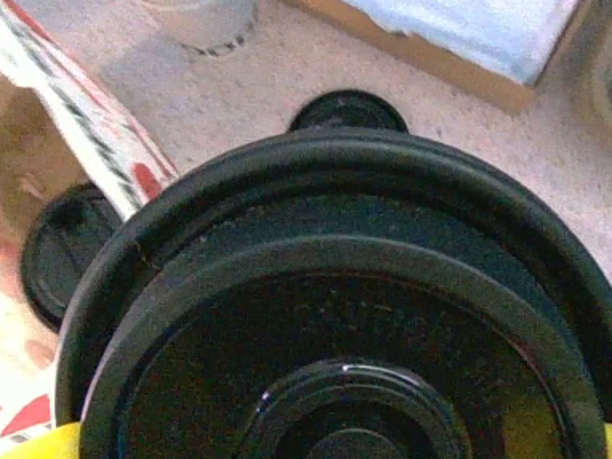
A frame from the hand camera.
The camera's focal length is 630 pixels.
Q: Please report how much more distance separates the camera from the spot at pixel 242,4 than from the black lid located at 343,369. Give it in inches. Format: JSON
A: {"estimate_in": 12.6}
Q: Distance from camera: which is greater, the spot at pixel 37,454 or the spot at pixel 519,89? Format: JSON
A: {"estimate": "spot at pixel 519,89"}
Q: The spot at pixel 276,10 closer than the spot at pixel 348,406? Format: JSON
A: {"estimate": false}
